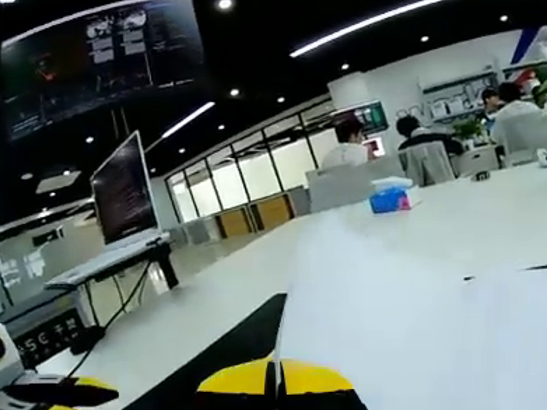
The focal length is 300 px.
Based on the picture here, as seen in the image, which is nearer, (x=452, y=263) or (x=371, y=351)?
(x=371, y=351)

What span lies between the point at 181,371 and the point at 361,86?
5.496m

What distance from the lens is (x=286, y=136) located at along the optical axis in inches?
211.24

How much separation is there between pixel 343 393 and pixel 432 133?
7.919 feet

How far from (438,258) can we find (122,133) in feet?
2.740

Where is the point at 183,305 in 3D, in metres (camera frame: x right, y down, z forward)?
(-0.188, 0.207, 0.568)

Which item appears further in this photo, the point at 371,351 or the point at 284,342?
the point at 284,342

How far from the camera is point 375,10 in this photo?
309.0 centimetres

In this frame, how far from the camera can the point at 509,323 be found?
173 mm

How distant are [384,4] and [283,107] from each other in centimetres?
277.2

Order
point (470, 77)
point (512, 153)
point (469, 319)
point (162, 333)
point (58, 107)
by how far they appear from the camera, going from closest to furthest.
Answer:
point (469, 319) → point (162, 333) → point (58, 107) → point (512, 153) → point (470, 77)

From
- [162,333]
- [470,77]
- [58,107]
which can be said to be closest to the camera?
[162,333]

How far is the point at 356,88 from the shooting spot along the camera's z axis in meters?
4.989

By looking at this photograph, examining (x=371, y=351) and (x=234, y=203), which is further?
(x=234, y=203)

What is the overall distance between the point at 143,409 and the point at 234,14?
3586mm

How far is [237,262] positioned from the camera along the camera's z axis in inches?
32.94

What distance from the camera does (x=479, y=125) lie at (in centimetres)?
259.8

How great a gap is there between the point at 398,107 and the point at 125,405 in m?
5.318

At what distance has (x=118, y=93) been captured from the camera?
0.656m

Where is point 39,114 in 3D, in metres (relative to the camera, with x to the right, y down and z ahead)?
(-0.602, -0.255, 0.561)

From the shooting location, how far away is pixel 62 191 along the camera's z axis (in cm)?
461.4

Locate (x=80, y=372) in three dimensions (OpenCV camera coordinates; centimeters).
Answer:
(-32.0, 26.6, 34.7)

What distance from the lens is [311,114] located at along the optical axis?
17.597 ft
